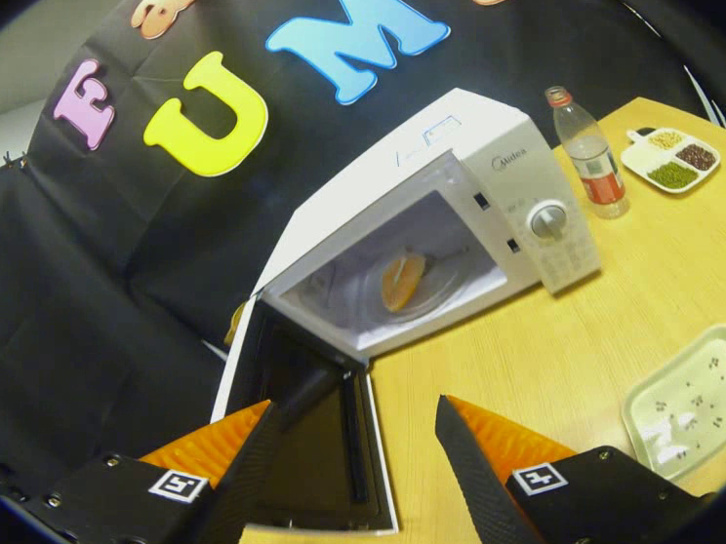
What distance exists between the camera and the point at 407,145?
1.171 ft

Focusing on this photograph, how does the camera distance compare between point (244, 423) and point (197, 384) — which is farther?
point (197, 384)

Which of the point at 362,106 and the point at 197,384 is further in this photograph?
the point at 197,384

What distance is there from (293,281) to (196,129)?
0.535 m

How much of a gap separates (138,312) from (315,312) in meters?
0.747

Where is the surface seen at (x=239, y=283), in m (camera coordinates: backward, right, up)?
(-0.822, -0.343, -0.035)

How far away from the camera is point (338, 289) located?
0.564m

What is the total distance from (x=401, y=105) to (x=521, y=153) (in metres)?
0.461

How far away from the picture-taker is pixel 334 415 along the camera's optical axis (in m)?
0.358

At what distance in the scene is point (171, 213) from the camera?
2.303ft

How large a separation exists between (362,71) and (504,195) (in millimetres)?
513

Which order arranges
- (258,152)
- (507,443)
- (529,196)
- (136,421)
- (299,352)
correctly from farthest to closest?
(136,421), (258,152), (299,352), (529,196), (507,443)

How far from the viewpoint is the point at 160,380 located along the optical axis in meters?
0.896

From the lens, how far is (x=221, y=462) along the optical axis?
0.082 metres

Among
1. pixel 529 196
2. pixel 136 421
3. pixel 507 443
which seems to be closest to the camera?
pixel 507 443

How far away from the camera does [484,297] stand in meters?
0.388

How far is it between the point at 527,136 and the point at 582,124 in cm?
14.4

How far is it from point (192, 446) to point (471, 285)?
390mm

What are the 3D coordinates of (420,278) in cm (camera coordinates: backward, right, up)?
(-50.5, 9.3, -1.2)

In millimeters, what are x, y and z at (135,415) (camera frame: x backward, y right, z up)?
(-875, -911, -657)

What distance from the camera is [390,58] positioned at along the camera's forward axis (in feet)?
1.686

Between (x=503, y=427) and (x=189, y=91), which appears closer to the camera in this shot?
(x=503, y=427)

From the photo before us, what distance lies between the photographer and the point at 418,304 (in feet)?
1.517
